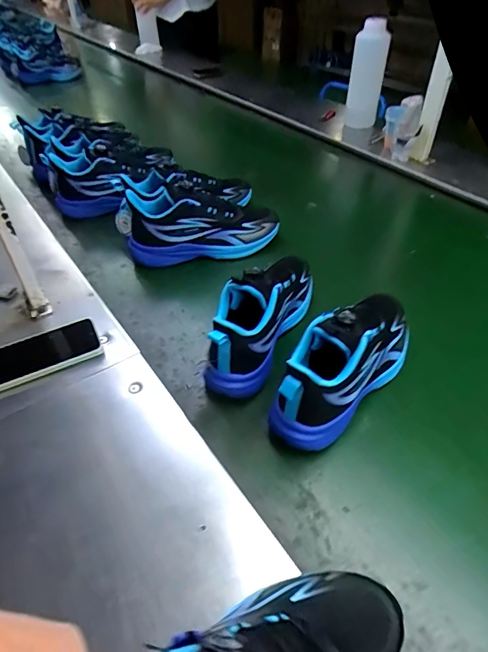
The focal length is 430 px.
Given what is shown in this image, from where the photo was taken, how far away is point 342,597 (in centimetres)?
32.4

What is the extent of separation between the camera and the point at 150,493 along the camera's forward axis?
447 mm

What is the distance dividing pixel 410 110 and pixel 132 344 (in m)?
0.985

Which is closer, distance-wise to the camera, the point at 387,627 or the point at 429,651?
the point at 387,627

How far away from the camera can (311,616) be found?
307mm

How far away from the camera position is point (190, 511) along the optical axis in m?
0.427

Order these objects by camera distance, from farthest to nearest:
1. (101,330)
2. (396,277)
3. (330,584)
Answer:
1. (396,277)
2. (101,330)
3. (330,584)

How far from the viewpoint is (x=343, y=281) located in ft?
3.616

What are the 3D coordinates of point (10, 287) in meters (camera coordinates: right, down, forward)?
(-0.376, -0.062, 0.683)

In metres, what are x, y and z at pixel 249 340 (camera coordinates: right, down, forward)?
(0.006, 0.016, 0.499)

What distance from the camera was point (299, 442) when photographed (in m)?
0.473

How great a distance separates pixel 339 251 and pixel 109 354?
77.8cm

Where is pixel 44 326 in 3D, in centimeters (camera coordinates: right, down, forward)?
(-29.6, 0.0, 63.1)

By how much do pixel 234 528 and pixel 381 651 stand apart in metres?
0.161

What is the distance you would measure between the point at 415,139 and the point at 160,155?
61.4 cm

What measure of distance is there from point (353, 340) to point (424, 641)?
10.94 inches

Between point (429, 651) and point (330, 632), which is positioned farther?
point (429, 651)

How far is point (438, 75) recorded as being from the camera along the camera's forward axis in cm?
95.3

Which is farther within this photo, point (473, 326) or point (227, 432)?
point (473, 326)

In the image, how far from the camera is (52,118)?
0.985m

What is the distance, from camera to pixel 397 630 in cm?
31.9

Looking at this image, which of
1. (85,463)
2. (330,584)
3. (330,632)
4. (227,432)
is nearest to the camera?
(330,632)

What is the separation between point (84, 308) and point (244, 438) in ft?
1.049
